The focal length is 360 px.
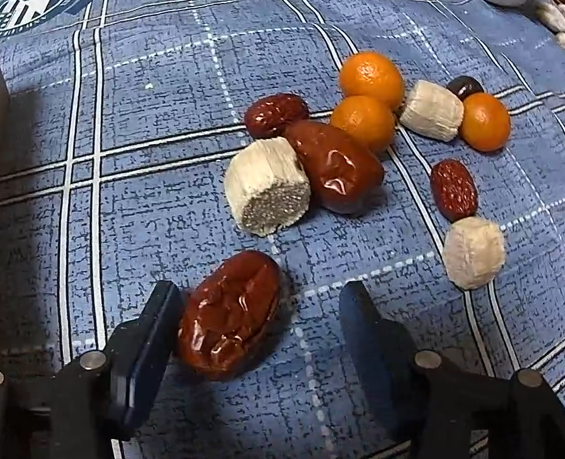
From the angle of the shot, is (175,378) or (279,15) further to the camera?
(279,15)

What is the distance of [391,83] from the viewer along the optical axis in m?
0.16

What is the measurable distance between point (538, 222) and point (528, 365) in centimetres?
7.9

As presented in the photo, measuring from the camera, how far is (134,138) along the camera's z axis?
6.31 inches

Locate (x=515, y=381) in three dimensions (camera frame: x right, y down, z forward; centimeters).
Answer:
(5.5, 3.7, 6.7)

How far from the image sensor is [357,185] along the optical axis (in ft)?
0.43

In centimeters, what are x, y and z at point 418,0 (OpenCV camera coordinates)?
(13.3, -21.0, 27.3)

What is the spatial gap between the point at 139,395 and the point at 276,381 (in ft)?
0.18

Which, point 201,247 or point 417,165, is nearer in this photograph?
point 201,247

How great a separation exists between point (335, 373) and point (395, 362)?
0.148 feet

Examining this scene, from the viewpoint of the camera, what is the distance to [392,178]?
0.540 ft

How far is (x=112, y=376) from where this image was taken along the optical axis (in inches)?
2.88

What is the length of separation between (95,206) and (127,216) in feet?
0.05

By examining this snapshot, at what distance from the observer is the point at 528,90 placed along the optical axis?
0.725ft

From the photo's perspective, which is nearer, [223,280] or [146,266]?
[223,280]

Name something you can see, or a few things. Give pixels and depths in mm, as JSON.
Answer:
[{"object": "date", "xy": [231, 322], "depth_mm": 103}]

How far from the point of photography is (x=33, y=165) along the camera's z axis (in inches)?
5.76

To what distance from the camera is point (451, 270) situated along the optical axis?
0.455 ft
